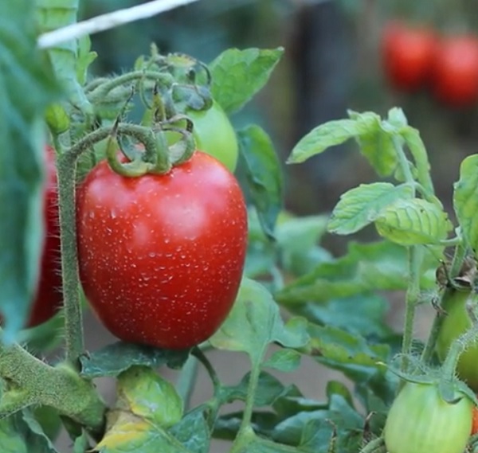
Input: I'd like to know the distance between the tomato calyx located at (x=150, y=150) and the ripe red tomato located at (x=162, y=250). (Unit: inches)
Output: 1.4
Input: Say the depth of the green unripe tomato located at (x=215, y=134). (Unit: inches)
Output: 23.0
Input: In terms of distance to the camera, which is greater: the green stem located at (x=69, y=258) or the tomato leaf located at (x=358, y=275)?
Output: tomato leaf
Input: Quick one: depth of the tomato calyx located at (x=150, y=150) in inches?
Output: 21.2
Input: Do you know how wide the green stem located at (x=69, y=258) is in inches?
Output: 0.2
